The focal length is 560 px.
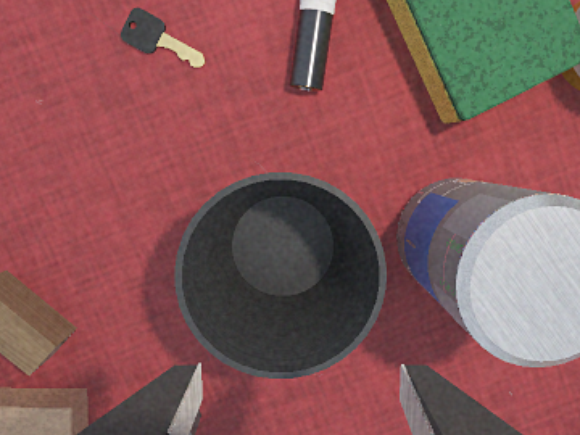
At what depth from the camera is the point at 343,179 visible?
0.316 m

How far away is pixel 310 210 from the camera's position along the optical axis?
12.34 inches

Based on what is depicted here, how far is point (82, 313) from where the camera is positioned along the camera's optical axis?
1.064 ft

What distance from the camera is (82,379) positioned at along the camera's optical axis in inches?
12.96

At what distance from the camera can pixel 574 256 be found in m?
0.197

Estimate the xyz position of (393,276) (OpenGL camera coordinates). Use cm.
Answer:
(6.1, -3.5, -32.2)

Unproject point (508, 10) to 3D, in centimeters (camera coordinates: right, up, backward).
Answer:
(10.6, 10.0, -26.8)

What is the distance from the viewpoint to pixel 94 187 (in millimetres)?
316

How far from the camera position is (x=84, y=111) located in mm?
311

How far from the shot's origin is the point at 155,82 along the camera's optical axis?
309 millimetres
